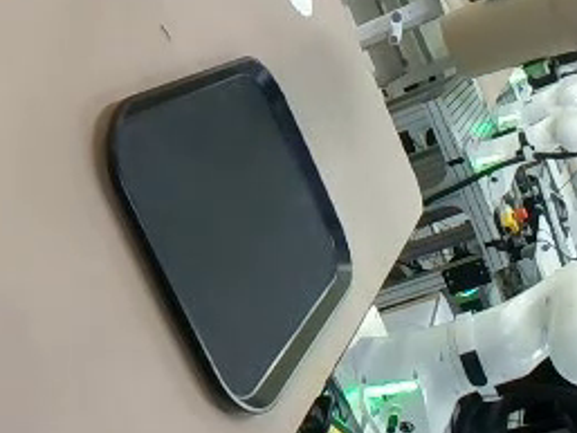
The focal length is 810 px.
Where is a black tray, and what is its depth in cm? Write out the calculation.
Pixel: (214, 176)
Endpoints: (173, 84), (297, 360)
Span in the image = √((297 − 173)² + (360 − 84)²) = 303 px
Real span ≈ 25.8 cm
Depth = focal length × real span ÷ span in the image = 810 × 25.8 ÷ 303 = 69.0 cm
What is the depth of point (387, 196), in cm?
109.8
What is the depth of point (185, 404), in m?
0.542
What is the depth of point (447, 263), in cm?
283.4
